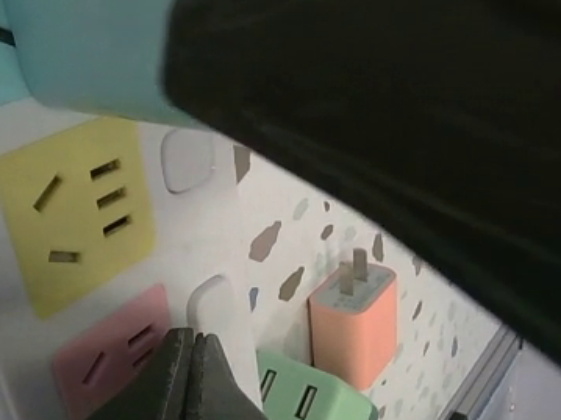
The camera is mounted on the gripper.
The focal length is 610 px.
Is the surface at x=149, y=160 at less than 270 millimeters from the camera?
yes

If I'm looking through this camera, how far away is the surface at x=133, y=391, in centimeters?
10.0 centimeters

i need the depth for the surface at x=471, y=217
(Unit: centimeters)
5.2 centimeters

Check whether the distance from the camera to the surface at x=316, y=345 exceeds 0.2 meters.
yes

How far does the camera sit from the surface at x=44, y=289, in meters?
0.113 meters

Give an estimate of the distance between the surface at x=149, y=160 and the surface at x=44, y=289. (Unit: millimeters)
36 millimeters

